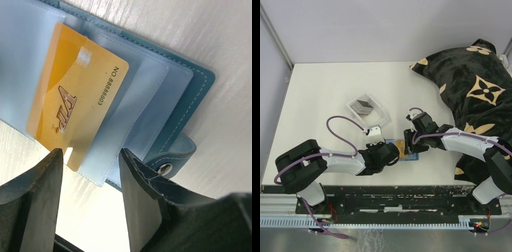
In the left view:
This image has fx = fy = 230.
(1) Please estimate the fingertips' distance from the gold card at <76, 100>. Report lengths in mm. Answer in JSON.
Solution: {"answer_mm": 35}
